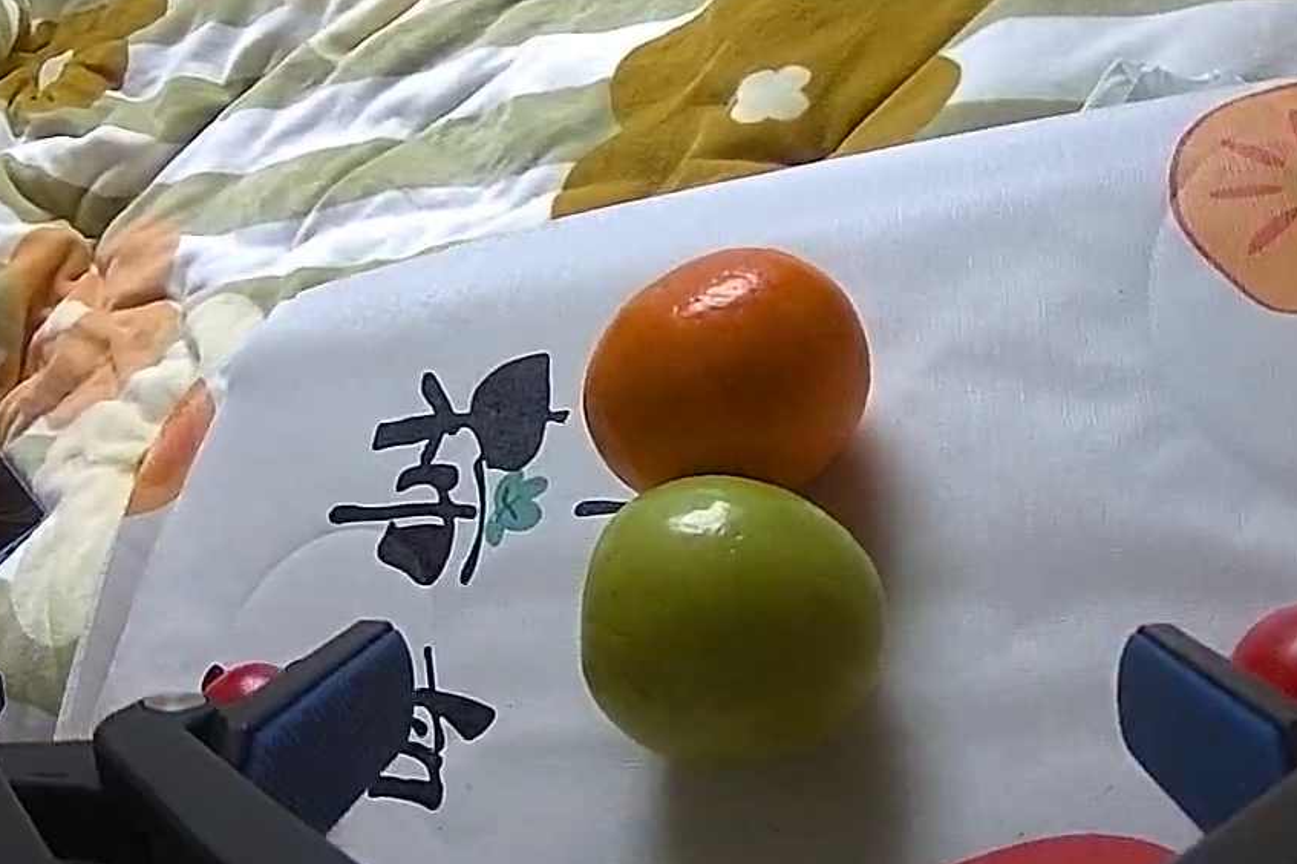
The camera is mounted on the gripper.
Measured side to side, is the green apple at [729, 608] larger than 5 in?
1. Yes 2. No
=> 2
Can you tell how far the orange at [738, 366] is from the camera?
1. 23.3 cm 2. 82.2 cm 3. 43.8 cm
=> 1
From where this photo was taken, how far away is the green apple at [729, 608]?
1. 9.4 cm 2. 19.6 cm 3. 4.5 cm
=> 2
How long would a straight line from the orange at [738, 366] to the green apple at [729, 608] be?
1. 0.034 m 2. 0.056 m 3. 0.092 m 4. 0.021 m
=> 2
